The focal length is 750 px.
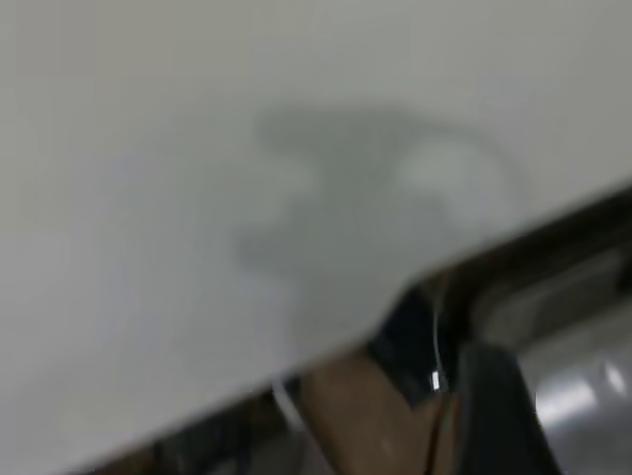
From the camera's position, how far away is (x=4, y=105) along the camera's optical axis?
1.642 ft

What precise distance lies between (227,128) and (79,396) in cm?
21.1

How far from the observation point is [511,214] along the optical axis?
493 millimetres

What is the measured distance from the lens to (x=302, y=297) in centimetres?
51.0

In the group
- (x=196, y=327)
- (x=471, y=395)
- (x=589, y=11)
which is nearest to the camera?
(x=471, y=395)

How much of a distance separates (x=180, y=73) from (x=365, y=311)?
0.198 metres

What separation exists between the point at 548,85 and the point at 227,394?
0.973 feet

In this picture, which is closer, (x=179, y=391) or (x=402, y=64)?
(x=402, y=64)

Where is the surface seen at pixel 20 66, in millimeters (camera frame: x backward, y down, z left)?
(-496, -111, 190)

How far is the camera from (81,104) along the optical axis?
1.632 feet

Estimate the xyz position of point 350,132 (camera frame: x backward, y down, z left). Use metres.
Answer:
(-0.491, -0.069, -0.023)

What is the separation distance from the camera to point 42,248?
1.686 feet

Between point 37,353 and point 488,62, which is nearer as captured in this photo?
point 488,62

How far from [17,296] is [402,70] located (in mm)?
298

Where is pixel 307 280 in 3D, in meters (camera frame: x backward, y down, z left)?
(-0.508, 0.029, 0.006)

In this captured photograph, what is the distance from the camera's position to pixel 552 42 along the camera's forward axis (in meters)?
0.475

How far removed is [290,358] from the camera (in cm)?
51.7

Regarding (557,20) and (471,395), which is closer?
(471,395)

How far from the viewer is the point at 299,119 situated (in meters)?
0.491

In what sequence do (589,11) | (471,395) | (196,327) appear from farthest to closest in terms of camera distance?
(196,327)
(589,11)
(471,395)

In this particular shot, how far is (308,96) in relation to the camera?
489 millimetres

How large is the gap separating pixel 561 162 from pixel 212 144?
227 mm

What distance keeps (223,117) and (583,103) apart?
9.13 inches
